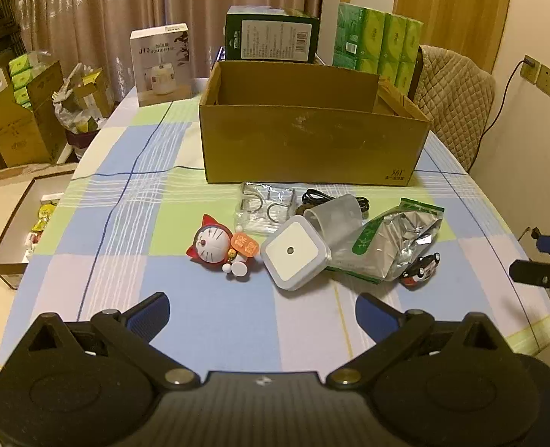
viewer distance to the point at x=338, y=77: 49.6 cm
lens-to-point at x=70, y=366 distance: 5.1 cm
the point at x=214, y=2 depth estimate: 113.4 cm
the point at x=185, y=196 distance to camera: 38.9 cm
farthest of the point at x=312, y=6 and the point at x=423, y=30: the point at x=312, y=6
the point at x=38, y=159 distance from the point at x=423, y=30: 150.5 cm
